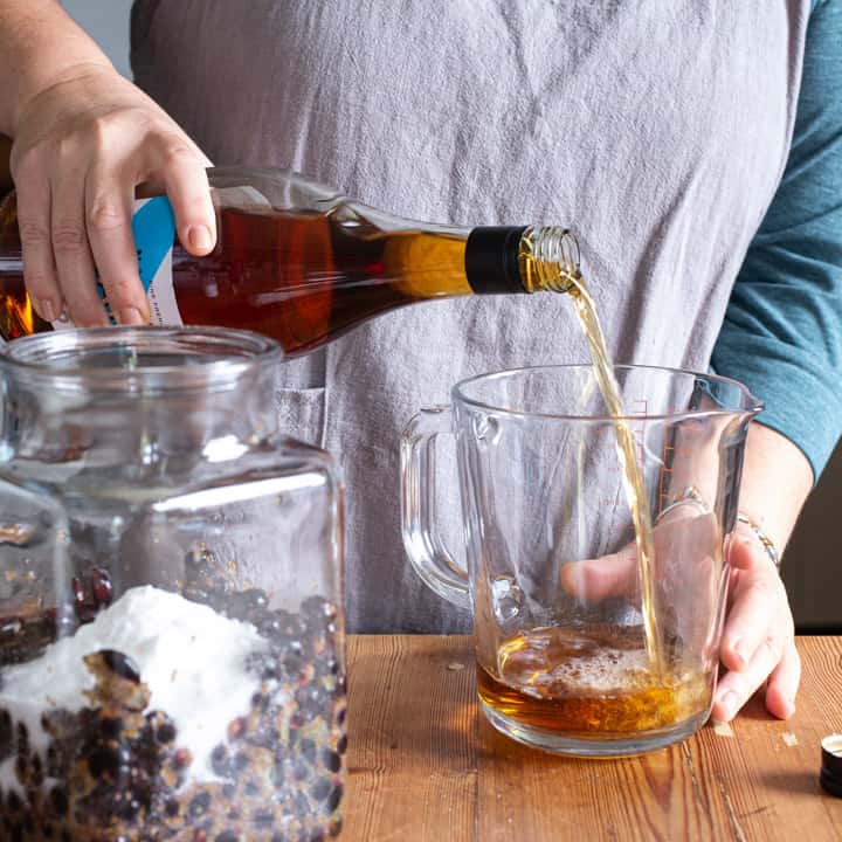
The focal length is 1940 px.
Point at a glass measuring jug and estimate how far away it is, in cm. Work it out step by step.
Location: (584, 547)
Edge pixels: (566, 368), (605, 754)
Size in pixels = √((605 − 566)² + (754 − 368)²) = 388 px
True size ≈ 15.5 cm
Distance = focal length × true size ÷ size in pixels = 1940 × 15.5 ÷ 388 = 77.5 cm
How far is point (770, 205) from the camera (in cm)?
111.3
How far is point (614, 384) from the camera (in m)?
0.831
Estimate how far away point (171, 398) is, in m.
0.663
